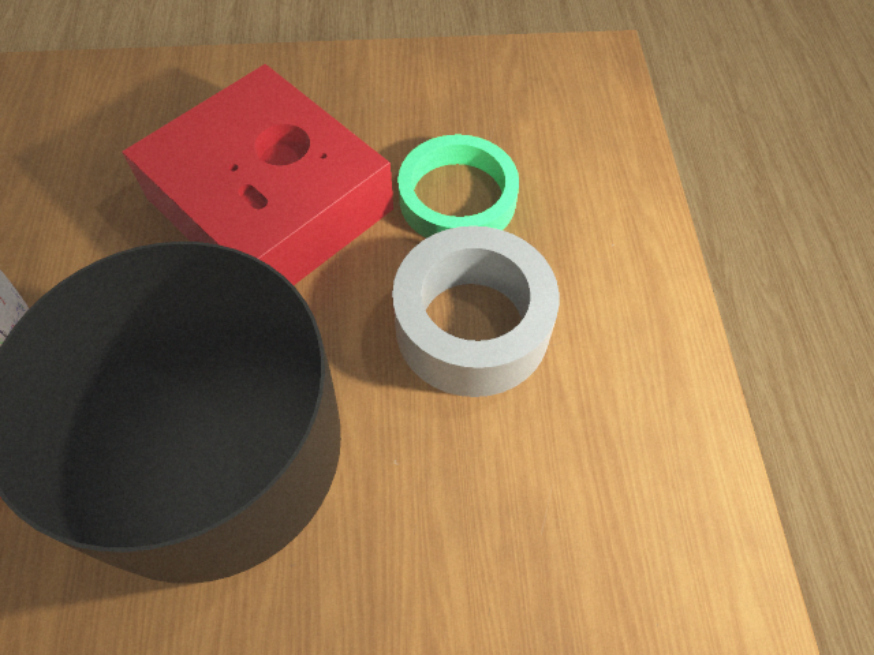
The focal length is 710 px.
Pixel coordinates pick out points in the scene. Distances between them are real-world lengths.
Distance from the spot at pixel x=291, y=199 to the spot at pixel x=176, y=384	6 inches
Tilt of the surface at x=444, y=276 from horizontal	90°
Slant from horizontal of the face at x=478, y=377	90°
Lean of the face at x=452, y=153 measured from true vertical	0°
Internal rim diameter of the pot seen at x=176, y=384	7 inches
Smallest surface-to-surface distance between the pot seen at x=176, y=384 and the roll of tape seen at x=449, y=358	2 inches
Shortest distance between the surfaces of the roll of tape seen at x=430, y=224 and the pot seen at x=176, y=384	5 inches
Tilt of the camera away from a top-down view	29°
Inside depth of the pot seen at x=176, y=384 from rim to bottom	4 inches
